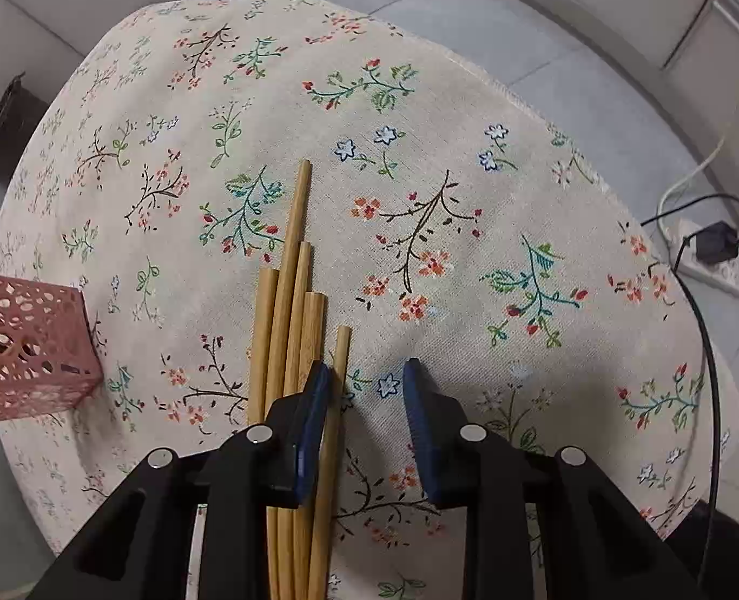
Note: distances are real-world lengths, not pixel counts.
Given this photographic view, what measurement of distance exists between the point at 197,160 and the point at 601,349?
0.21 m

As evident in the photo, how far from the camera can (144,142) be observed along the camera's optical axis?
0.17 m

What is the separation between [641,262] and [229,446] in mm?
161

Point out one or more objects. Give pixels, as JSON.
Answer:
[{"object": "pink holder", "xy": [20, 343]}]

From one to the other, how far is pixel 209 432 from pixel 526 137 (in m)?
0.20

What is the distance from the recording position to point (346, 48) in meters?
0.14

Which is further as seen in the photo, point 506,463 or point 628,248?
point 628,248

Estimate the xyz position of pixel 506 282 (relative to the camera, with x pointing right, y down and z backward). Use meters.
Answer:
(0.052, -0.006, -0.119)

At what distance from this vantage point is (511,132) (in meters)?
0.12

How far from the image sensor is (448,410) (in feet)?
0.28

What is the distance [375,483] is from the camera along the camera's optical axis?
122 millimetres

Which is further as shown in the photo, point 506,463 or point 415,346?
point 415,346

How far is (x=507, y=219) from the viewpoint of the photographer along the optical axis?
0.12 metres

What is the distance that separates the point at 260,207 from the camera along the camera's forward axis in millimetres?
141

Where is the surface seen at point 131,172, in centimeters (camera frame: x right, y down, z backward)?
(-15.6, -8.2, -16.6)

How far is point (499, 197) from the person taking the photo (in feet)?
0.40

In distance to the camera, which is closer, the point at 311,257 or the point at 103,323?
the point at 311,257

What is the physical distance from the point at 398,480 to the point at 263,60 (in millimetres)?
228
